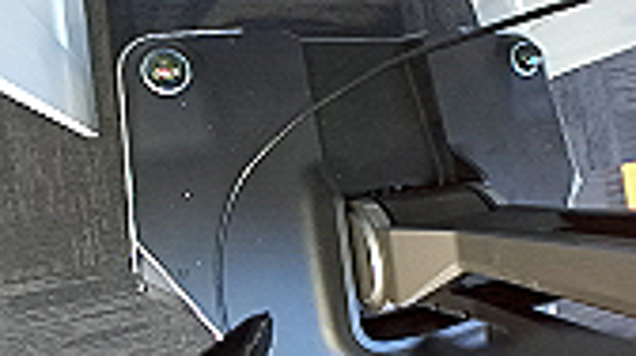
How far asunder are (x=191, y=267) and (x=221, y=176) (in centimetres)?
10.5

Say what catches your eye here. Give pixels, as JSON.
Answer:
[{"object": "dark carpeted floor", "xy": [58, 206]}]

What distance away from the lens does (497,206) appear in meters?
0.367

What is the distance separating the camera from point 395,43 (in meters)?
0.542

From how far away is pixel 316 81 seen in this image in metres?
0.487

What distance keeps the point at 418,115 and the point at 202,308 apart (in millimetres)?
396

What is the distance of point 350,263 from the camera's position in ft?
1.238

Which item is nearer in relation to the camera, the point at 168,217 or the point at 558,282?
the point at 558,282

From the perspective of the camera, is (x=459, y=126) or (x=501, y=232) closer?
(x=501, y=232)

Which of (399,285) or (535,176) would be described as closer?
(399,285)

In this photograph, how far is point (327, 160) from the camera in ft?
1.492

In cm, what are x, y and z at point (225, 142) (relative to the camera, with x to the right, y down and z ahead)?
(-10.3, -5.3, 39.7)

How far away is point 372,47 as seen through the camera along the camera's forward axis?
0.529 m

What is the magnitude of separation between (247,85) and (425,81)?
0.868 ft

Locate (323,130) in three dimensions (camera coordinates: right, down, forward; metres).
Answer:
(0.014, -0.078, 0.466)

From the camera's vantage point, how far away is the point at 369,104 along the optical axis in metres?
0.498

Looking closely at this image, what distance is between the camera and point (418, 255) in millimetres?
288

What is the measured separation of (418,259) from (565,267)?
0.394 feet
